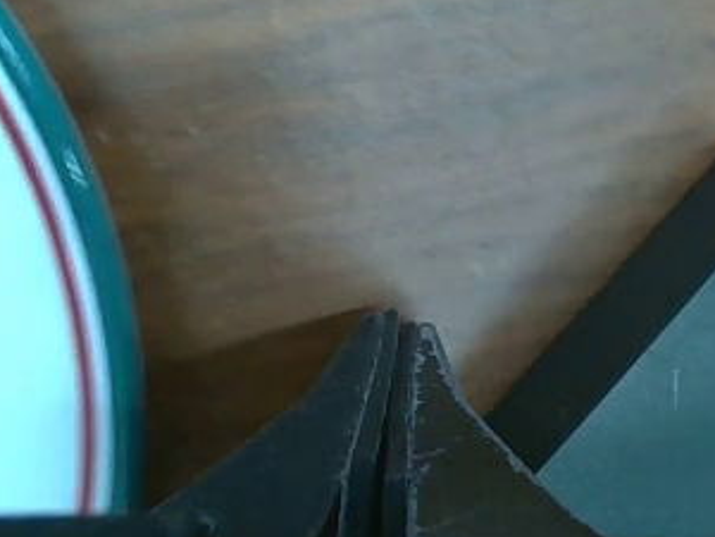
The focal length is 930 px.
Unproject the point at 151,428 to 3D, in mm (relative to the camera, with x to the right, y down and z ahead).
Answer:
(-32, 25, 151)

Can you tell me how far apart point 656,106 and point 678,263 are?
0.030 m

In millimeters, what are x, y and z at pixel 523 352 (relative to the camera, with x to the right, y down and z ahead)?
(29, 14, 160)

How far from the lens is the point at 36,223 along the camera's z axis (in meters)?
0.126

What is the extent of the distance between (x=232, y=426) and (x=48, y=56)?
6.3cm

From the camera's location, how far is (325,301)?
6.01 inches

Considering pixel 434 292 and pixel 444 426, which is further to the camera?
pixel 434 292

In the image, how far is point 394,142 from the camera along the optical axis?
0.150 metres

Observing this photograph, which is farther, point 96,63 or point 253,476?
point 96,63

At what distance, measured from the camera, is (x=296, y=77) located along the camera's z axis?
146mm

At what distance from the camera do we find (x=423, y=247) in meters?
0.154

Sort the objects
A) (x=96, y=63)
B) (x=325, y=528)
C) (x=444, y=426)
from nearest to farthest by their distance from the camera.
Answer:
1. (x=325, y=528)
2. (x=444, y=426)
3. (x=96, y=63)

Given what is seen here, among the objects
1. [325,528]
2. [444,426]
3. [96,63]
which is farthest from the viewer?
[96,63]

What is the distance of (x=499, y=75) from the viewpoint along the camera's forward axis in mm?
151

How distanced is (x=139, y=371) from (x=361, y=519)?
60 mm

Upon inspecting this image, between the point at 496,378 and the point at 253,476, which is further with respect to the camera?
the point at 496,378

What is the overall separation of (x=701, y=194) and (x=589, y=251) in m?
0.022

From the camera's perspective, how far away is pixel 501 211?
0.509 ft

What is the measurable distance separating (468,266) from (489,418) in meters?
0.026

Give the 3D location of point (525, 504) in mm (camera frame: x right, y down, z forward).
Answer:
(14, 20, 80)

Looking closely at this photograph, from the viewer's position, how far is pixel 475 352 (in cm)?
15.8

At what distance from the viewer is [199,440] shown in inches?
6.01

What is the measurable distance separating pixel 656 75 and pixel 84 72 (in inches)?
3.70
